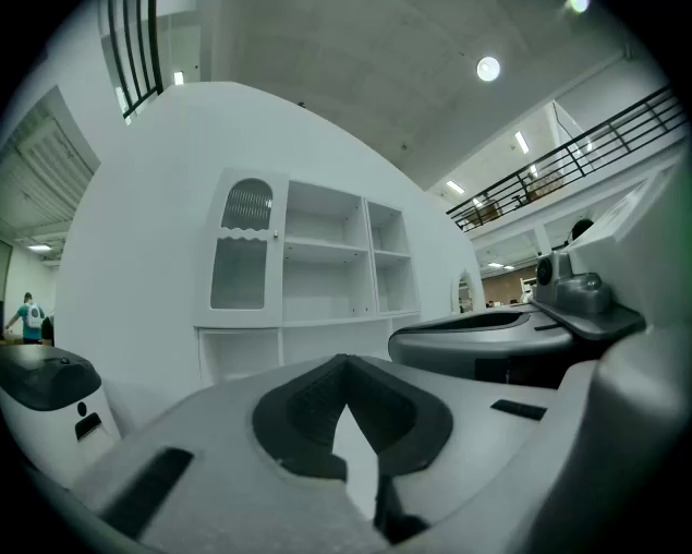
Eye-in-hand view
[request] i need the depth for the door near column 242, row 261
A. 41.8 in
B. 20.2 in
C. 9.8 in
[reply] B
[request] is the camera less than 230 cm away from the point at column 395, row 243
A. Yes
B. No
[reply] A
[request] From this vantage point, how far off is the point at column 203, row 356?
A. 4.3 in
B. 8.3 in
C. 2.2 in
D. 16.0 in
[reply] D
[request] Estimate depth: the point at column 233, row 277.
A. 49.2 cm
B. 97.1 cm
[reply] A
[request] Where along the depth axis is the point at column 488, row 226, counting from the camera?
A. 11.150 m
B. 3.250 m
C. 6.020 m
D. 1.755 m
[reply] B
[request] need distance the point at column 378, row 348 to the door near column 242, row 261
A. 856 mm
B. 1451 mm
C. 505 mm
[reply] A
